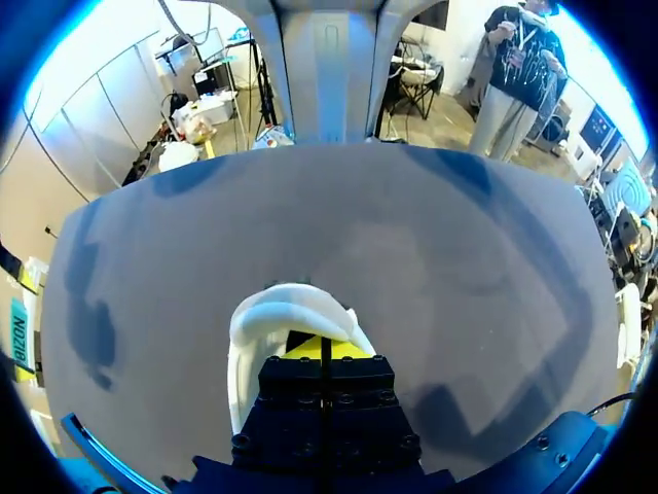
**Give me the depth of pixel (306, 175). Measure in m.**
0.26 metres

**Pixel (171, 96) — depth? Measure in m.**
1.38 metres

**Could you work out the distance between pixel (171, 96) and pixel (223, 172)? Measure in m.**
2.40 metres

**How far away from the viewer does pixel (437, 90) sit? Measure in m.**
1.31 metres

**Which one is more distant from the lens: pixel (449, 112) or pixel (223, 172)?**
Pixel (449, 112)

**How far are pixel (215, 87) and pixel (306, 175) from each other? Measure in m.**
2.28 metres

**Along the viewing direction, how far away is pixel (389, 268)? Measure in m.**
0.21 metres

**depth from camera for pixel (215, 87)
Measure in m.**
1.51 metres

